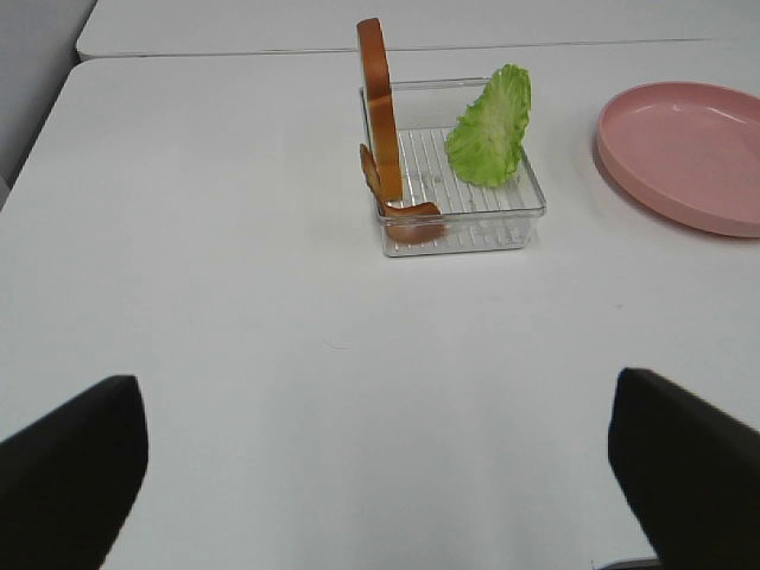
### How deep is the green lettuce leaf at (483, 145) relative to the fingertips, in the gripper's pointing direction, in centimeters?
43.5

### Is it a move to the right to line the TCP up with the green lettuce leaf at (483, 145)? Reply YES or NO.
YES

